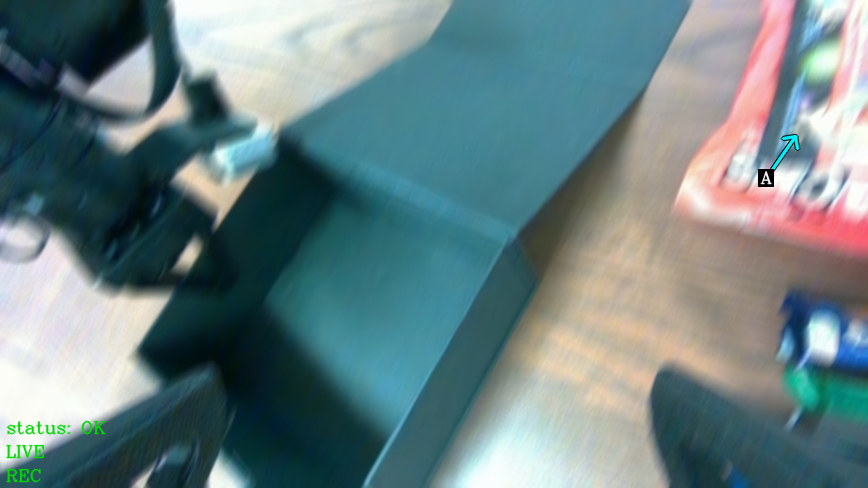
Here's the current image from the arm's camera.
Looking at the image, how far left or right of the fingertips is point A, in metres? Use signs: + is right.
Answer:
0.193
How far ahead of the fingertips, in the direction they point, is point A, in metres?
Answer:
0.164
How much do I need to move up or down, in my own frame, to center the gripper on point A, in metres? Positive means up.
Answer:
0.026
